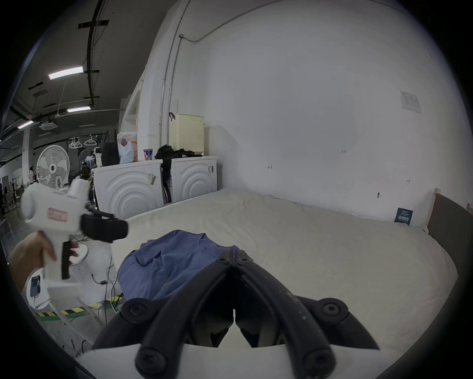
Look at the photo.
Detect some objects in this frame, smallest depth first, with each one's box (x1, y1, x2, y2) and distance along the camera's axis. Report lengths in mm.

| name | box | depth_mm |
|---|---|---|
| blue shirt | [117, 230, 238, 300] | 391 |
| white washing machine | [94, 160, 164, 219] | 832 |
| black cloth | [154, 145, 202, 203] | 1276 |
| white washing machine | [168, 156, 218, 202] | 1300 |
| beige plastic basket | [169, 114, 204, 153] | 1421 |

